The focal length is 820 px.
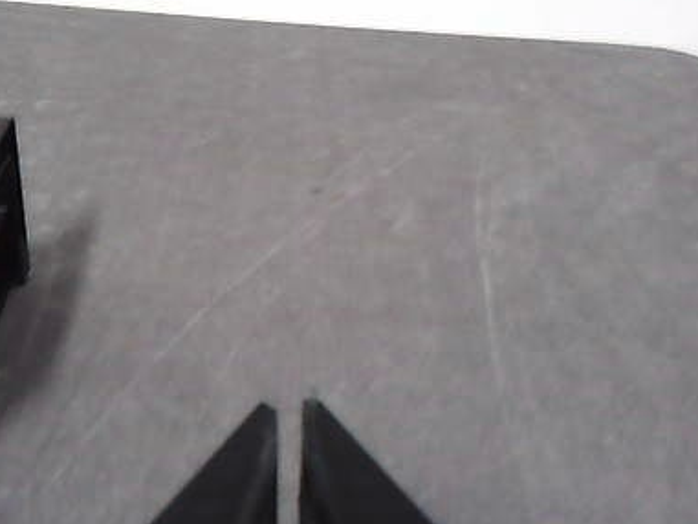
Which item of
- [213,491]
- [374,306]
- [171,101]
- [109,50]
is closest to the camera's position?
[213,491]

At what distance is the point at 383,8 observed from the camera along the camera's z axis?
0.704 metres

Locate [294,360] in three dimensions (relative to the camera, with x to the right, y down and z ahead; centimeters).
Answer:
(-2.3, 4.1, 34.5)

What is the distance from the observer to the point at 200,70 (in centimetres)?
59.0

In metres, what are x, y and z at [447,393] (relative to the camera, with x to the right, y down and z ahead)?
(0.040, 0.053, 0.343)

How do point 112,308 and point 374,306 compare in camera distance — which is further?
point 374,306

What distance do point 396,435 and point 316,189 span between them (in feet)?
0.611

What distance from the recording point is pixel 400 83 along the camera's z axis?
61.7cm

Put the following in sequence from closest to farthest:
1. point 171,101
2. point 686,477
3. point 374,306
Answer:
point 686,477 < point 374,306 < point 171,101

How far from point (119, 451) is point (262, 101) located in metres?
0.322

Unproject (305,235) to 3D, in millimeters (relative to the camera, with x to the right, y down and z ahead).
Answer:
(-23, -14, 426)

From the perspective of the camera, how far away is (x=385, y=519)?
3.45 inches

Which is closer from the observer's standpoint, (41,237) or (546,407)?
(546,407)

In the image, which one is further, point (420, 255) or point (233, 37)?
point (233, 37)

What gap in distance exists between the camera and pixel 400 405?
0.332 m

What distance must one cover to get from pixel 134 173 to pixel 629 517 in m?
0.301

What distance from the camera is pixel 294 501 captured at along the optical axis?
0.286 m

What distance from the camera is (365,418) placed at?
1.062ft

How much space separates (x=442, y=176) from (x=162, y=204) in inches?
6.69

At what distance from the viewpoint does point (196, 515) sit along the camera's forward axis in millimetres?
88

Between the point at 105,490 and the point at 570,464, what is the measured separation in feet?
0.558

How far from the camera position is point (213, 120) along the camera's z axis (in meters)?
0.525

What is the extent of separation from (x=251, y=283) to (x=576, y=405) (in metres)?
0.151
